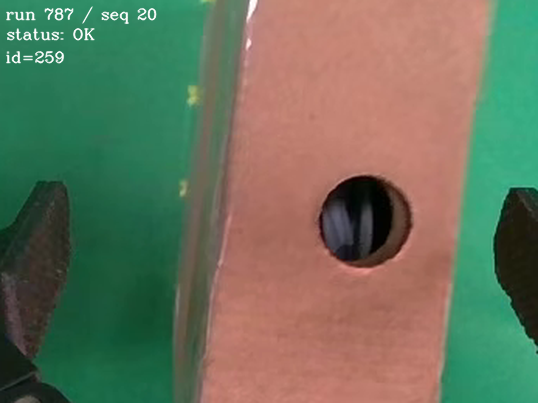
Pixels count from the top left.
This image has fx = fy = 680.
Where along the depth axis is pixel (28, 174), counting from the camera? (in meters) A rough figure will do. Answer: roughly 0.38 meters
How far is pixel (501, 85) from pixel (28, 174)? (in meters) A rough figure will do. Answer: roughly 0.28 meters
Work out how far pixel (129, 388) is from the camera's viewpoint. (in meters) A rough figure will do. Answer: roughly 0.39 meters
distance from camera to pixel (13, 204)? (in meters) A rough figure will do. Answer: roughly 0.38 meters
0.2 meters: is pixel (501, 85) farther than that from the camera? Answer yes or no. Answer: yes
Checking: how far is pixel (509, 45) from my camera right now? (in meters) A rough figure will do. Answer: roughly 0.40 meters
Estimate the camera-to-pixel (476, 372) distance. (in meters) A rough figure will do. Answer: roughly 0.41 meters
